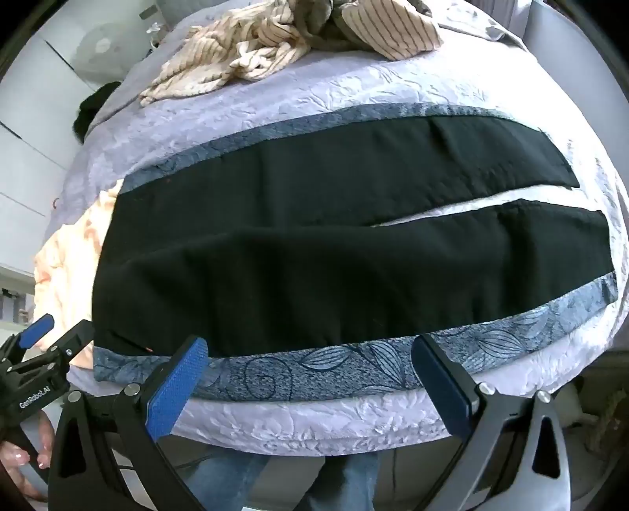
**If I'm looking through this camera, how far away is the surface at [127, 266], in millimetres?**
roughly 252 millimetres

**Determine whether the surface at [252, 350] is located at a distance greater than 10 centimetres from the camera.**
yes

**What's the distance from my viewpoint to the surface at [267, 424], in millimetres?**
roughly 203 millimetres

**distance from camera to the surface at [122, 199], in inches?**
roughly 12.4 inches

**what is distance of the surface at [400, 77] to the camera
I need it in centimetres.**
roughly 28.9 centimetres

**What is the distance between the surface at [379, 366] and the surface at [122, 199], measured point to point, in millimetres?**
roughly 451 millimetres

